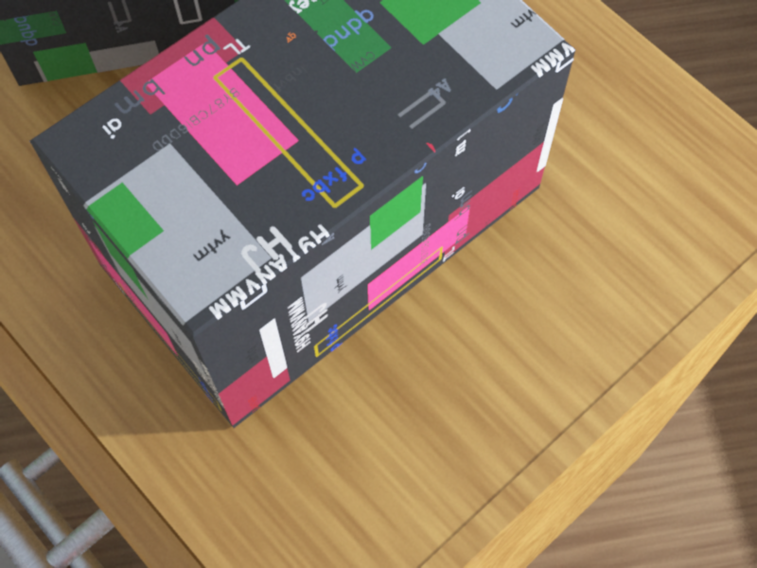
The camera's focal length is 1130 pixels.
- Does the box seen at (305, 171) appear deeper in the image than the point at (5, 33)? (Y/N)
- N
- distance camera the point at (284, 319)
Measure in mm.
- 283 millimeters
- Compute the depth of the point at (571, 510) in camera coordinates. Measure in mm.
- 505 millimeters
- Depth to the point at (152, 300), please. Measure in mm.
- 275 millimeters
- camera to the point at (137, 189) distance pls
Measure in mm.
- 267 millimeters
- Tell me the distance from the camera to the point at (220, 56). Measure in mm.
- 281 millimeters
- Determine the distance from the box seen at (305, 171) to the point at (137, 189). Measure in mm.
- 40 millimeters
